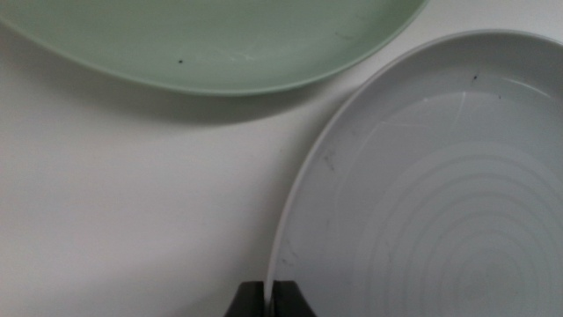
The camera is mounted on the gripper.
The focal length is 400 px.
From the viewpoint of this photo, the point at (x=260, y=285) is 10.0 centimeters away.
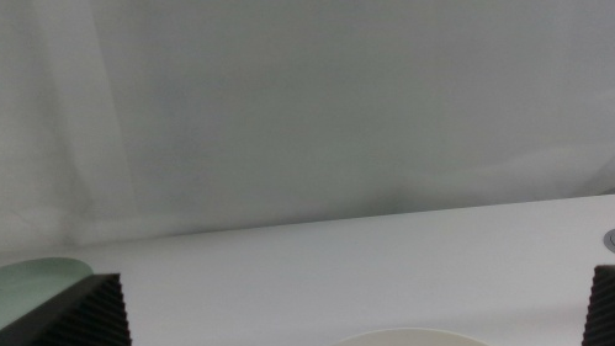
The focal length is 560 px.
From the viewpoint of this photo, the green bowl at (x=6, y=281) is 62.0 centimeters away.
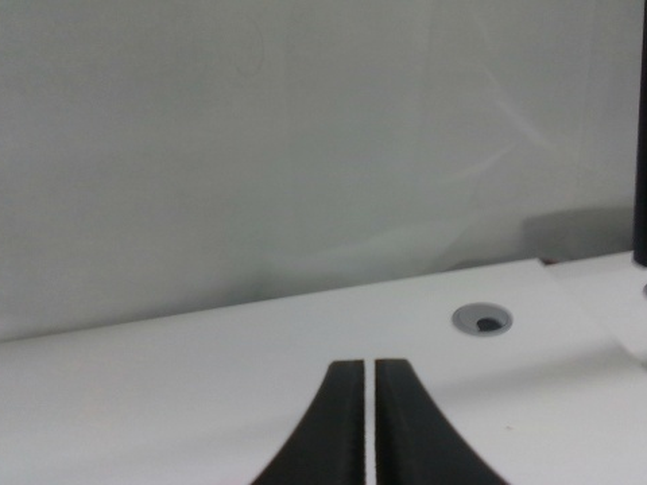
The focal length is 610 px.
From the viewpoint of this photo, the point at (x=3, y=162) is 56.3 centimeters away.
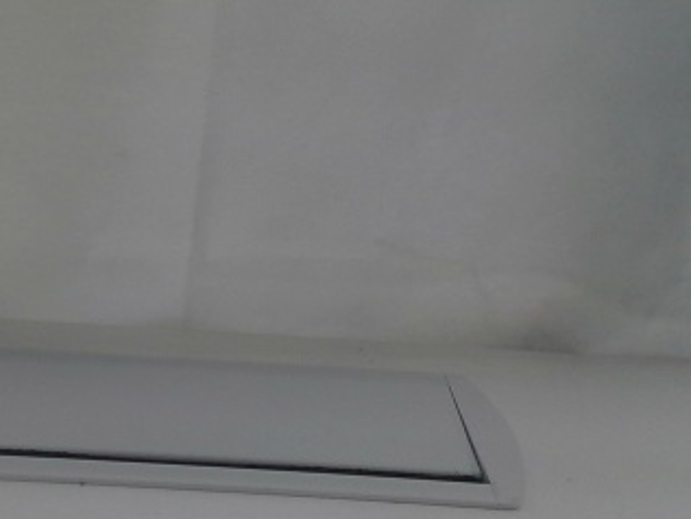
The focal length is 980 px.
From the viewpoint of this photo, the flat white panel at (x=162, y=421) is 47.2 centimeters away.
